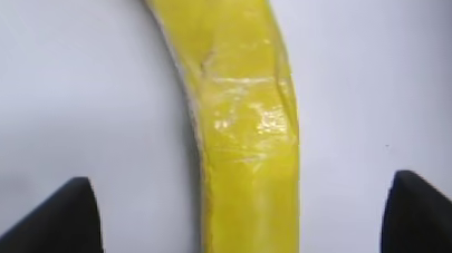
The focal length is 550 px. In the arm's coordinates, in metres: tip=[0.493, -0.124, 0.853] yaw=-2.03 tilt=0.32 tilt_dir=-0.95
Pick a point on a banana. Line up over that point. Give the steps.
Banana: pixel (228, 94)
Going straight down, the gripper lands at: (224, 179)
Offset right in the image ≈ 0.001 m
Offset up in the image ≈ 0.024 m
Image right, in the arm's axes = (cos(yaw), sin(yaw)) = (cos(-2.03), sin(-2.03)) = (-0.443, -0.896)
Image up, in the arm's axes = (-sin(yaw), cos(yaw)) = (0.896, -0.443)
Move = offset right × image right + offset up × image up = 0.001 × (-0.443, -0.896) + 0.024 × (0.896, -0.443) = (0.021, -0.012) m
Goal = tip + move = (0.493, -0.124) + (0.021, -0.012) = (0.514, -0.136) m
Length of the move = √(0.021² + (-0.012)²) = 0.024 m
Lined up before moving (within 0.02 m)? 0.024 ≥ 0.02, so no
